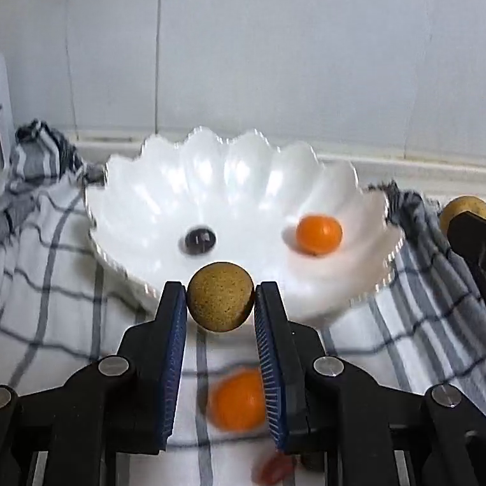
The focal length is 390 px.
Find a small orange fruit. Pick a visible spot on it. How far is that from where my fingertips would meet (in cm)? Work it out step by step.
Where the fingertips would meet: pixel (218, 294), depth ≈ 13.1 cm
Small orange fruit: pixel (318, 235), depth ≈ 36.0 cm
Ahead = object depth − fingertip depth = 36.0 − 13.1 = 22.9 cm
Right of the fingertips ≈ 9.4 cm
Down from the fingertips ≈ 0.6 cm
Straight-line distance = √(ahead² + right² + down²) = √(22.9² + 9.4² + 0.6²) = 24.8 cm
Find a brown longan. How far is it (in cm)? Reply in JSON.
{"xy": [221, 294], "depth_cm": 11.8}
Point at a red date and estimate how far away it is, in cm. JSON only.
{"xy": [271, 471], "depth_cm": 19.3}
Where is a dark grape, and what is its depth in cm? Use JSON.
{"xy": [200, 238], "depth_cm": 35.6}
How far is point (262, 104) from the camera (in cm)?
46.6
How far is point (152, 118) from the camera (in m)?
0.470
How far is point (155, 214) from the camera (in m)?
0.393
